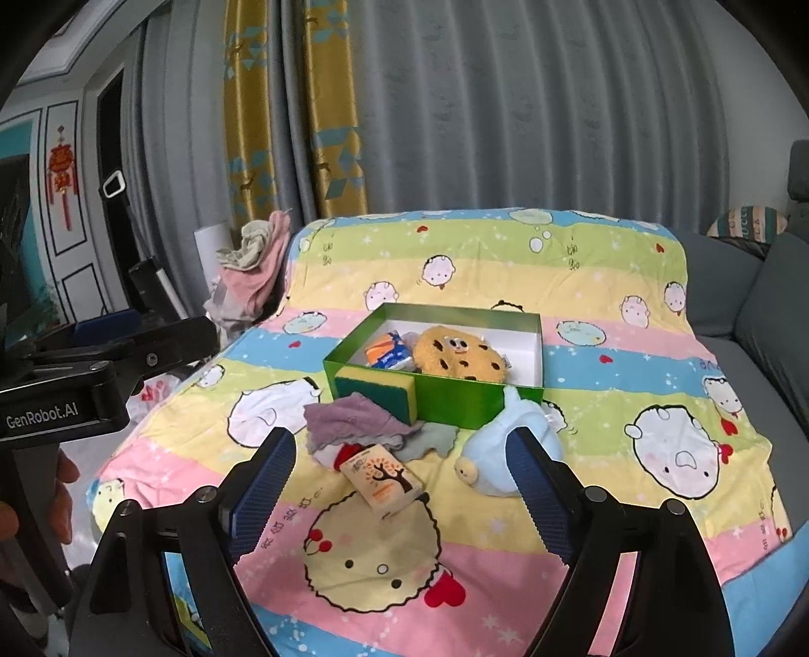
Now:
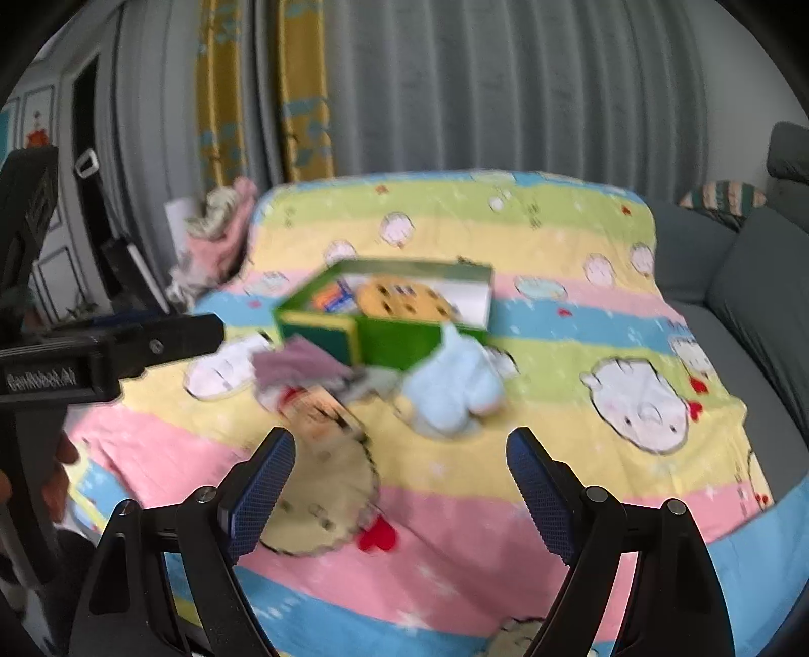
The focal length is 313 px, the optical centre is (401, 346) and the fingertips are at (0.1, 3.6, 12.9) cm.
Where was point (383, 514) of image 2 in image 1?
[448, 571]
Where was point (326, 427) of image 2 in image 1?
[387, 487]
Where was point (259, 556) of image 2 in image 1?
[326, 612]
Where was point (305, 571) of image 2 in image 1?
[373, 627]
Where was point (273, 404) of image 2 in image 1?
[330, 460]
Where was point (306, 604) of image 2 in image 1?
[374, 656]
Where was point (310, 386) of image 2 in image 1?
[368, 444]
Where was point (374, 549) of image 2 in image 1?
[440, 603]
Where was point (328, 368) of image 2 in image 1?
[385, 424]
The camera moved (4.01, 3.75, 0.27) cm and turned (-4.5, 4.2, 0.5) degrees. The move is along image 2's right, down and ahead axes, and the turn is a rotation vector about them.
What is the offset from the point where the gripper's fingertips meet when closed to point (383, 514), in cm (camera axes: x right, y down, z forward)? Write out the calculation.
Match in image 1: (448, 571)
Lens distortion: too large to triangulate
Depth by eye ≈ 21.6 cm
Right of the camera ≈ -1.4 cm
Down from the camera ≈ 13.0 cm
From the fingertips = (right, down, depth) - fingertips = (-1.4, 13.0, 21.6) - (0.1, 3.6, 12.9) = (-1.5, 9.4, 8.7) cm
Between the fingers? no
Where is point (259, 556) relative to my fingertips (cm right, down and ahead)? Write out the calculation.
Match in image 1: (326, 612)
Lens distortion: too large to triangulate
Depth by eye ≈ 18.7 cm
Right of the camera ≈ -11.3 cm
Down from the camera ≈ 16.6 cm
From the fingertips = (right, down, depth) - fingertips = (-11.3, 16.6, 18.7) - (0.1, 3.6, 12.9) = (-11.4, 13.0, 5.8) cm
Between the fingers? no
